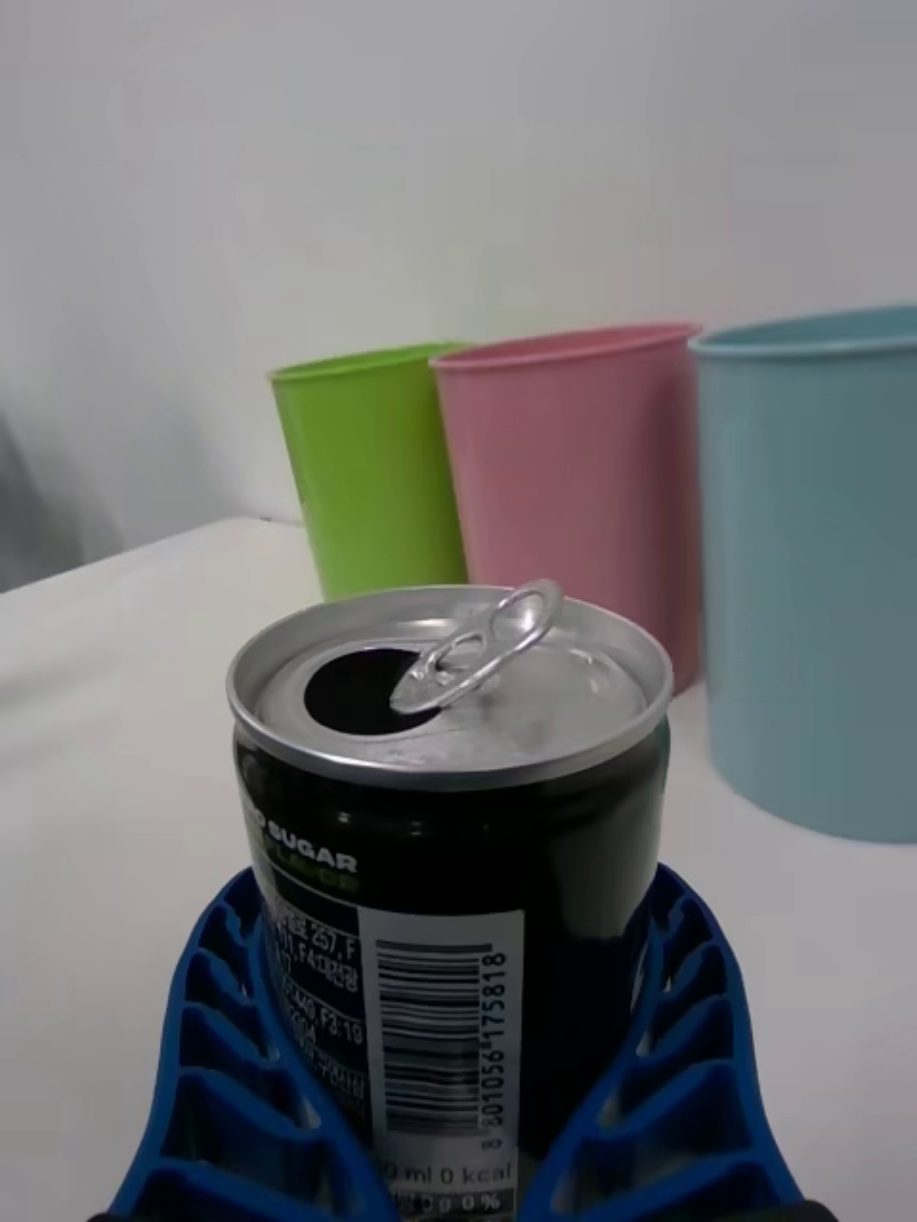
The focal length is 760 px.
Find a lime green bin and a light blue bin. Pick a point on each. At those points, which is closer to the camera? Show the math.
Lime green bin: pixel (371, 468), depth ≈ 54.1 cm
Light blue bin: pixel (807, 461), depth ≈ 29.3 cm
Compare the depths: 29.3 < 54.1
Closer to the camera: light blue bin
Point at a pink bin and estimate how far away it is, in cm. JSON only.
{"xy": [591, 464], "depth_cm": 40.7}
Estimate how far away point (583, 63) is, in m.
0.510
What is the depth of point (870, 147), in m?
0.417
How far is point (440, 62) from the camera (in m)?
0.584
